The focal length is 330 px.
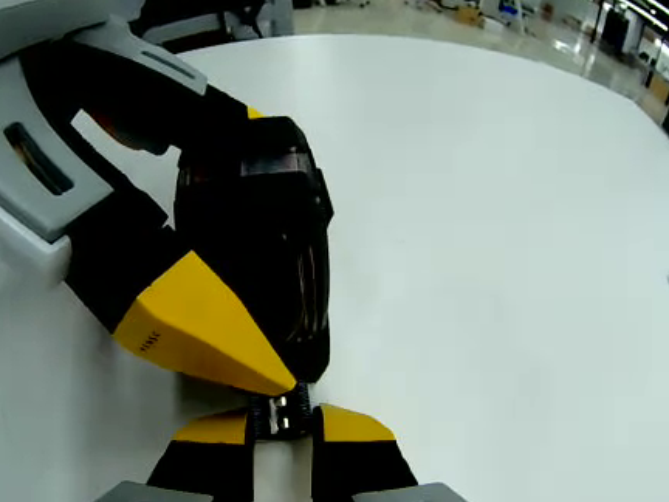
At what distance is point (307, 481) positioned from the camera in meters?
0.11

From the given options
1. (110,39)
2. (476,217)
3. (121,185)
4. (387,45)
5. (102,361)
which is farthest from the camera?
(387,45)

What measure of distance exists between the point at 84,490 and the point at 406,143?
298 millimetres

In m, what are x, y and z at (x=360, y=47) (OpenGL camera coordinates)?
(0.043, 0.268, -0.374)

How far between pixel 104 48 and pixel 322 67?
27.4cm

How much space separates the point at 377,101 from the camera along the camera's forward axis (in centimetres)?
27.6

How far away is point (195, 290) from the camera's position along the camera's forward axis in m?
0.07

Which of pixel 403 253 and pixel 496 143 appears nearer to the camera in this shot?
pixel 403 253

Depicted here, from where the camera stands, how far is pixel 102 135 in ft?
0.82

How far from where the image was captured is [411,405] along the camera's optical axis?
0.432 ft

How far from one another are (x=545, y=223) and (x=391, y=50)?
0.31 metres

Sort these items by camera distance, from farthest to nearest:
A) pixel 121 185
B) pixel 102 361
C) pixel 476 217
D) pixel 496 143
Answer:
pixel 496 143
pixel 476 217
pixel 102 361
pixel 121 185

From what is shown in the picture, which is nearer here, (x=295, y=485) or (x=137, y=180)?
(x=295, y=485)

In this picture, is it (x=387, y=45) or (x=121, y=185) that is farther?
(x=387, y=45)

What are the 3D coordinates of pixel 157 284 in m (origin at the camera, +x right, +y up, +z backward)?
(-0.041, -0.008, -0.068)

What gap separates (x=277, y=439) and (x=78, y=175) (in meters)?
0.12

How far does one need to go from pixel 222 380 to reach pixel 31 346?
0.15 meters

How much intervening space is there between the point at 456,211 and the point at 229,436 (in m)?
0.18

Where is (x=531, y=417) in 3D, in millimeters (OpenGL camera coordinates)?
(103, -82, -128)

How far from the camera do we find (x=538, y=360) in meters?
0.15

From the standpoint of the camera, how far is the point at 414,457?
118 millimetres

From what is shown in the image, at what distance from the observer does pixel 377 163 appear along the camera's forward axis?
0.22 m

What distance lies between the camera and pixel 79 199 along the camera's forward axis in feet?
0.20
